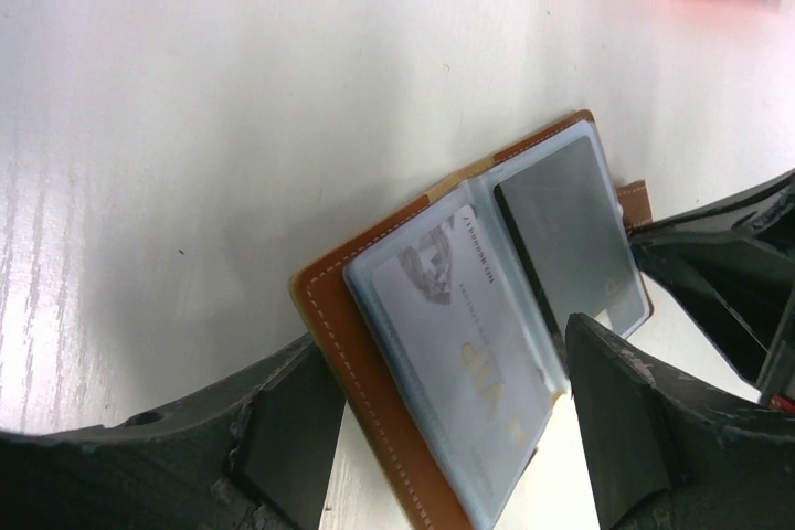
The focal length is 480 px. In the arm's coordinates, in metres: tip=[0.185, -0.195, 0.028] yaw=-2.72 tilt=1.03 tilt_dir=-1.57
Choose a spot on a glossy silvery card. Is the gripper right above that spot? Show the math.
Glossy silvery card: at (438, 287)
Spot straight below the gripper: (458, 325)
Gap right in the picture ≈ -0.013 m
Gap up in the picture ≈ 0.012 m
Picture right, in the arm's axes = (cos(yaw), sin(yaw)) = (cos(-2.72), sin(-2.72)) = (-0.912, -0.409)
Picture up, in the arm's axes = (-sin(yaw), cos(yaw)) = (0.409, -0.912)
Move = gap right · picture right + gap up · picture up = -0.013 · (-0.912, -0.409) + 0.012 · (0.409, -0.912) = (0.017, -0.006) m
Goal = tip + move = (0.185, -0.195) + (0.017, -0.006) = (0.202, -0.201) m
Distance to move = √(0.017² + (-0.006)²) = 0.018 m
Lined up (within 0.02 m)? 0.018 < 0.02, so yes
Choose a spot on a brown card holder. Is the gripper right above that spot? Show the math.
Brown card holder: at (321, 297)
Spot straight below the gripper: (458, 325)
Gap right in the picture ≈ -0.047 m
Gap up in the picture ≈ 0.011 m
Picture right, in the arm's axes = (cos(yaw), sin(yaw)) = (cos(-2.72), sin(-2.72)) = (-0.912, -0.409)
Picture up, in the arm's axes = (-sin(yaw), cos(yaw)) = (0.409, -0.912)
Move = gap right · picture right + gap up · picture up = -0.047 · (-0.912, -0.409) + 0.011 · (0.409, -0.912) = (0.047, 0.009) m
Goal = tip + move = (0.185, -0.195) + (0.047, 0.009) = (0.232, -0.186) m
Distance to move = √(0.047² + 0.009²) = 0.048 m
Lined up (within 0.02 m)? 0.048 ≥ 0.02, so no
